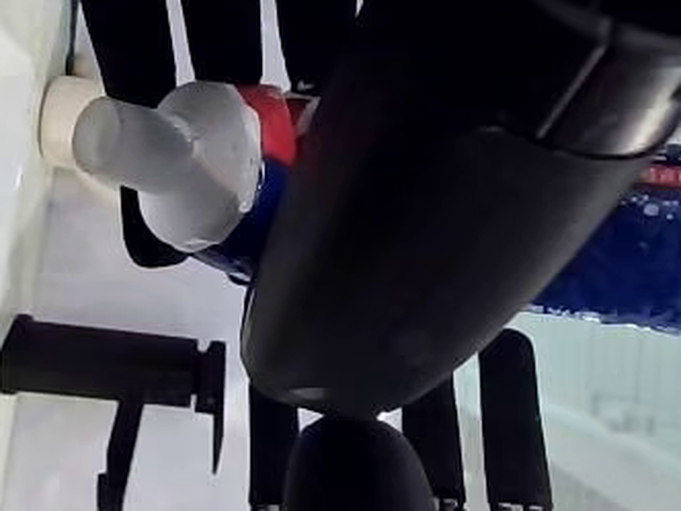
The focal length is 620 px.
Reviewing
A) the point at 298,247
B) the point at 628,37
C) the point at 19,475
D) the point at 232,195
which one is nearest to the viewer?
the point at 628,37

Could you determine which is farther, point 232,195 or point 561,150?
point 232,195

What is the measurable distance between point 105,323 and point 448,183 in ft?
1.884

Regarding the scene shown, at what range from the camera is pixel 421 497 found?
8.1 centimetres

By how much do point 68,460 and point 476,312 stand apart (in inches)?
23.88

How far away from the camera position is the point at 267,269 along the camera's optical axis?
72mm

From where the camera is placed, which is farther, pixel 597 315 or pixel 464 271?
pixel 597 315

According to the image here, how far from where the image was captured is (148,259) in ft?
0.444

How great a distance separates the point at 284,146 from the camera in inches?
3.89

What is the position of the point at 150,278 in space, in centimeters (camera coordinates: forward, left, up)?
(58.3, 18.3, -2.2)

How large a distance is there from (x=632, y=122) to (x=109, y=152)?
69 mm

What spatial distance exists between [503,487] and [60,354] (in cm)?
43.1

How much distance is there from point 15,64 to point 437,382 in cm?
44.8

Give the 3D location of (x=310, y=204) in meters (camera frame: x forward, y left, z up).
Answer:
(0.061, 0.003, 0.005)

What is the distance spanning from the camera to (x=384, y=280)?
0.061m

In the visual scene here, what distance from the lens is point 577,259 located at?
0.309 feet

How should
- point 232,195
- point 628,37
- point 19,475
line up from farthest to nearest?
1. point 19,475
2. point 232,195
3. point 628,37

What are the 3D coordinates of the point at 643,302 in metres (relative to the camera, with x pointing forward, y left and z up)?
(0.095, -0.043, -0.007)

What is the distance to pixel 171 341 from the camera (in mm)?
519

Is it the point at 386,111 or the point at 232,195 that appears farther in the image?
the point at 232,195

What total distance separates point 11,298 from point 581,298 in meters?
0.523

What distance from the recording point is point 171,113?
0.304ft

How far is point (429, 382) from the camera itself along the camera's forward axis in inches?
2.87
